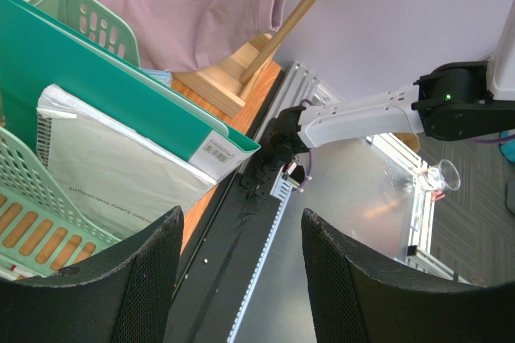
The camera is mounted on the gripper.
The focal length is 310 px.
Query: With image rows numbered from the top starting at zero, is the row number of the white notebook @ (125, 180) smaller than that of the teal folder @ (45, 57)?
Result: no
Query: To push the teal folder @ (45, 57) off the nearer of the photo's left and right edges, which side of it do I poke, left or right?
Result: right
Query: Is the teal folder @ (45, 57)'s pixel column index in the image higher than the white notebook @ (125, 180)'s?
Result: no
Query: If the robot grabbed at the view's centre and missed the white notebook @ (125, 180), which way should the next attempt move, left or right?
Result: left
